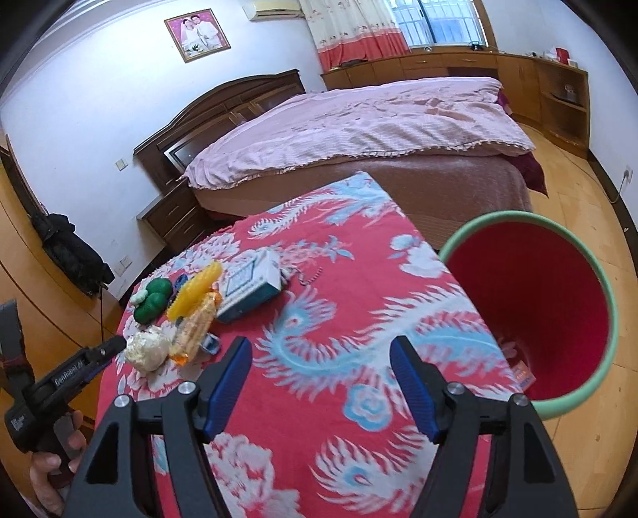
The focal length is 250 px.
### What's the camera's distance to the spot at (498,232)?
24.9 centimeters

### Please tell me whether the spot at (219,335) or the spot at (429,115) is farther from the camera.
the spot at (429,115)

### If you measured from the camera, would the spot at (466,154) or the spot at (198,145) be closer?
the spot at (466,154)

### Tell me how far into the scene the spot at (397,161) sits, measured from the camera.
61.9 centimeters

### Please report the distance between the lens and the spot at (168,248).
159.6 centimeters

